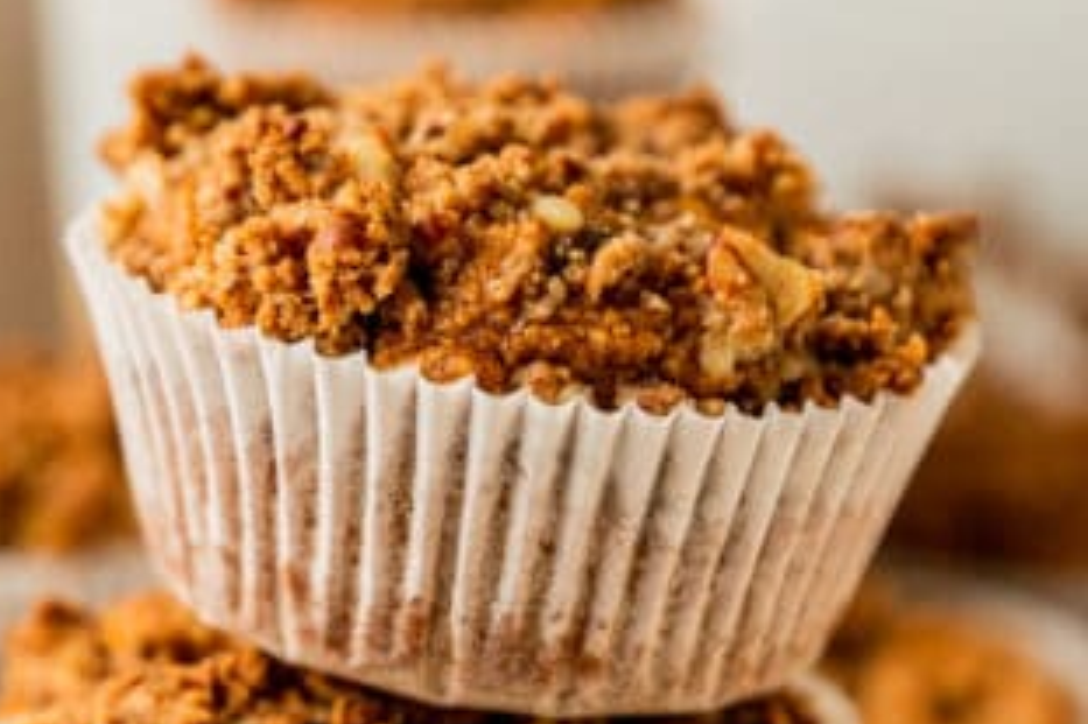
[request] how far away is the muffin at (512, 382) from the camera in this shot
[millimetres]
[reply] Its depth is about 296 millimetres.
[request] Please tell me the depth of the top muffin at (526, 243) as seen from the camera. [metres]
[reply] Close to 0.298 metres.
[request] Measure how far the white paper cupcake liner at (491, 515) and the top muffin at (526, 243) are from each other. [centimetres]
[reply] Roughly 2.1 centimetres.
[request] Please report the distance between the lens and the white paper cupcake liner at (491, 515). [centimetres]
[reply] I'd say 30.3 centimetres.
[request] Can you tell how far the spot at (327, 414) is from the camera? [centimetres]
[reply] I'd estimate 30.0 centimetres.
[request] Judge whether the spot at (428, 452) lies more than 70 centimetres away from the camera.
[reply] no
